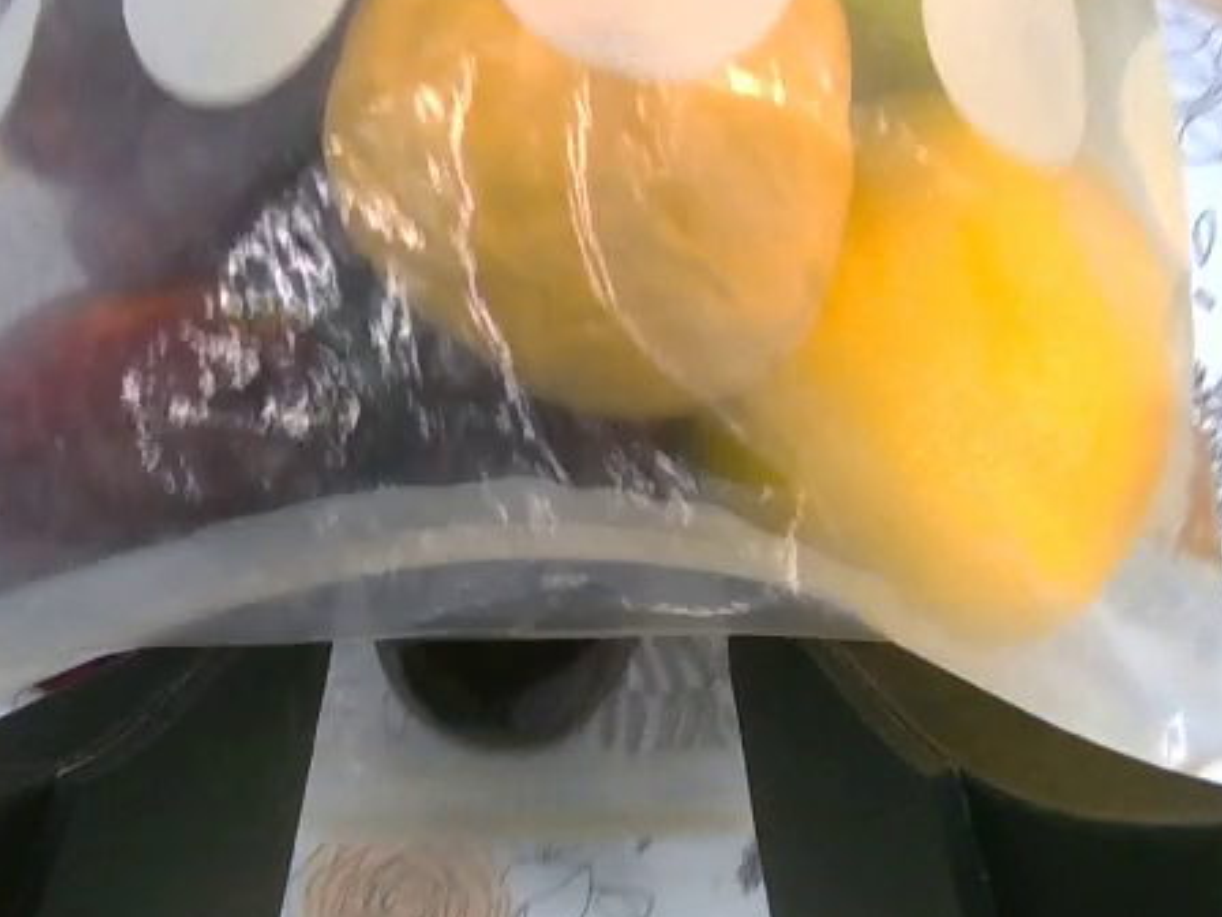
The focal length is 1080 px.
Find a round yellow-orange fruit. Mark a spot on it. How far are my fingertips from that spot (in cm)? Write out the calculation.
Where the fingertips would meet: at (525, 578), depth ≈ 14.9 cm
Round yellow-orange fruit: at (623, 236), depth ≈ 9.5 cm
Forward = object depth - fingertip depth = 9.5 - 14.9 = -5.4 cm
Right of the fingertips ≈ 0.9 cm
Down from the fingertips ≈ -3.7 cm
Straight-line distance = sqrt(forward^2 + right^2 + down^2) = sqrt((-5.4)^2 + 0.9^2 + (-3.7)^2) = 6.6 cm
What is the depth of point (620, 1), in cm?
9.7
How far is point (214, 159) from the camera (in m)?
0.104
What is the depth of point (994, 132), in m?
0.112
